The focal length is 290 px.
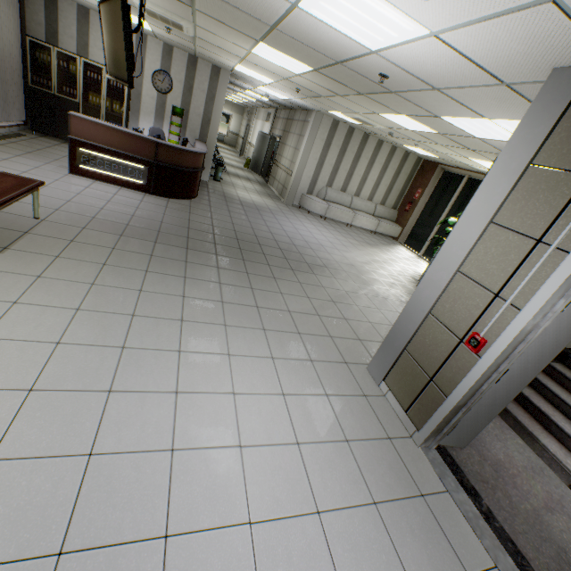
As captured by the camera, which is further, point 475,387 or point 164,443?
point 475,387

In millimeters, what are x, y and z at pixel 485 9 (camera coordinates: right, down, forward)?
(1328, -1831, 1894)

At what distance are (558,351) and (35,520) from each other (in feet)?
12.5

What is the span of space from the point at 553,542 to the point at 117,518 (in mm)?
3430

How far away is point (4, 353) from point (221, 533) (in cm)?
212

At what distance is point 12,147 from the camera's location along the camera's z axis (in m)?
6.35

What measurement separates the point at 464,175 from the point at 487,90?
8200mm

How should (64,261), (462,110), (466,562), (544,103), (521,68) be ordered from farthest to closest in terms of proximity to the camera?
(462,110)
(64,261)
(521,68)
(544,103)
(466,562)

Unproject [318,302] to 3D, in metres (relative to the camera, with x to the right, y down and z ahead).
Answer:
(0.56, 0.29, 4.80)

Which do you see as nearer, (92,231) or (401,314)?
(401,314)

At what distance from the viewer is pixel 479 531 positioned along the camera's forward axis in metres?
2.28

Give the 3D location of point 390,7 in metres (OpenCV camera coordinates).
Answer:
(0.84, -2.22, 2.28)

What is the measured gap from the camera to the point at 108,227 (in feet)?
15.1

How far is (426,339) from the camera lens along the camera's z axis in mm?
2936

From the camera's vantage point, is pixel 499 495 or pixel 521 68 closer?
pixel 521 68

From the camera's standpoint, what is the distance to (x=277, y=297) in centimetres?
448

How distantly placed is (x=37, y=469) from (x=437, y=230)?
1191 cm

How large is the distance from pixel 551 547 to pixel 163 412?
3.38 metres

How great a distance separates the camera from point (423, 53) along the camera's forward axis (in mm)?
2832

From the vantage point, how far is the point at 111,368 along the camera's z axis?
2.44 metres

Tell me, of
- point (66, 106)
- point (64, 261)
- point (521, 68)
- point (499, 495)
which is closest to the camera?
point (521, 68)

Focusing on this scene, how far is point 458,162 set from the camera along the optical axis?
9031mm

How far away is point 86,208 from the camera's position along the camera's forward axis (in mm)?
4945
